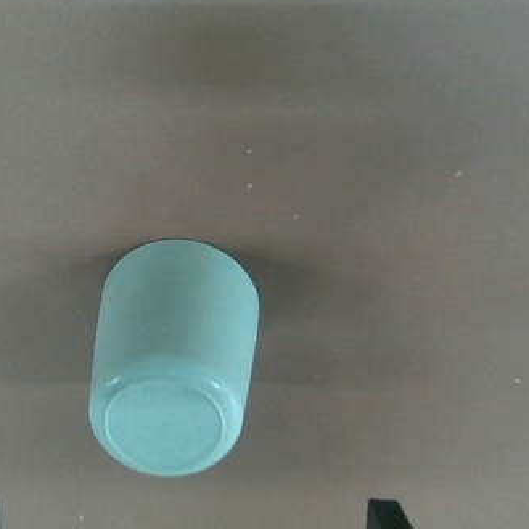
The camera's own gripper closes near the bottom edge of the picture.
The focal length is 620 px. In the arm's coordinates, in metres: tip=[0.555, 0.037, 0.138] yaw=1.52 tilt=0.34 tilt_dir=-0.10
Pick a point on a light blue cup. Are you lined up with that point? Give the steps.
Light blue cup: pixel (179, 315)
Going straight down, the gripper lands at: (200, 384)
Offset right in the image ~ -0.010 m
Offset up in the image ~ 0.011 m
Image right, in the arm's axes = (cos(yaw), sin(yaw)) = (cos(1.52), sin(1.52)) = (0.051, 0.999)
Image up, in the arm's axes = (-sin(yaw), cos(yaw)) = (-0.999, 0.051)
Move = offset right * image right + offset up * image up = -0.010 * (0.051, 0.999) + 0.011 * (-0.999, 0.051) = (-0.011, -0.009) m
Goal = tip + move = (0.555, 0.037) + (-0.011, -0.009) = (0.544, 0.028) m
Distance to move = sqrt((-0.011)**2 + (-0.009)**2) = 0.014 m
Lined up (within 0.02 m)? 0.014 < 0.02, so yes
